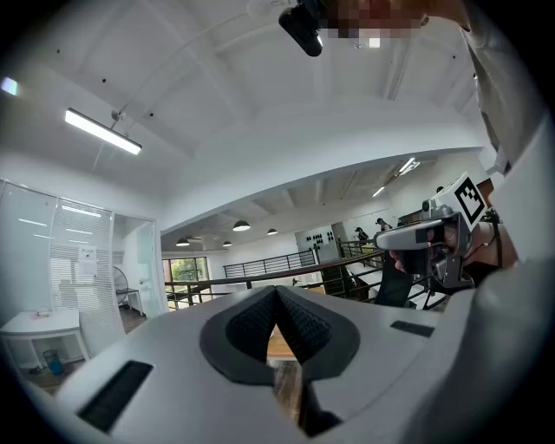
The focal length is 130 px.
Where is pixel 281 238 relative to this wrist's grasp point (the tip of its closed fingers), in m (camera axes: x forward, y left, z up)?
(7.699, -0.351, -0.942)

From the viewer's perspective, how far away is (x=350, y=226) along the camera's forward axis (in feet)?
21.87

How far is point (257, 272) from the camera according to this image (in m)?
7.63

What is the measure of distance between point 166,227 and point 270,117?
307.4 centimetres

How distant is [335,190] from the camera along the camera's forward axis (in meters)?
5.76

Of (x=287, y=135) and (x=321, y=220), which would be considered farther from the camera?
(x=321, y=220)

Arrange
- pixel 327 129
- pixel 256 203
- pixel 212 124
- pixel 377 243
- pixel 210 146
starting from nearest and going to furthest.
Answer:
pixel 377 243 → pixel 327 129 → pixel 212 124 → pixel 210 146 → pixel 256 203

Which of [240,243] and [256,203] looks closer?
[256,203]

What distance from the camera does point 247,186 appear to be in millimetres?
1911

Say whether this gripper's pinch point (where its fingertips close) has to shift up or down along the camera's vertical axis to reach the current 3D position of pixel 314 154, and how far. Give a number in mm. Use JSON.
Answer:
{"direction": "up", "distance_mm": 1010}

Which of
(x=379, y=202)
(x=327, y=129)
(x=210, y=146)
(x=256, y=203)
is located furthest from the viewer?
(x=379, y=202)

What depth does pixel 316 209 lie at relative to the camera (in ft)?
23.80

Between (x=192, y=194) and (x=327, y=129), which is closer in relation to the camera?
(x=327, y=129)

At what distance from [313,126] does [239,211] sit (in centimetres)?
478.2

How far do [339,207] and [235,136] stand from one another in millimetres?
6543

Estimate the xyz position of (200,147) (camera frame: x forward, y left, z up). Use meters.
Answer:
(2.453, 1.660, 1.645)

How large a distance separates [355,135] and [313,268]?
2.02m

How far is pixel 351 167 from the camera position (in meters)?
1.60

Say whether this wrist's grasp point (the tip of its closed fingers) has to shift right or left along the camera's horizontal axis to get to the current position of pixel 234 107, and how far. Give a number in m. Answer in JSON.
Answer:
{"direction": "left", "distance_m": 0.710}

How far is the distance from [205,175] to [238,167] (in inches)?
29.63

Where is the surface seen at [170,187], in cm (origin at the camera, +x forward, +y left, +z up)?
(255.0, 247.8, 80.1)

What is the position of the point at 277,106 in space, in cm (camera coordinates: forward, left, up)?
(208.5, -3.3, 228.3)

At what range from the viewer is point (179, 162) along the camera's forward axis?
2429mm

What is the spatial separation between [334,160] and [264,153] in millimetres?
1066

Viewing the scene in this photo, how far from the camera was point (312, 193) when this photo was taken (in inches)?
228.86

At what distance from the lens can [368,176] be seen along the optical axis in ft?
15.70

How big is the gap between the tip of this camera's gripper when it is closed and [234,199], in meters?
1.97
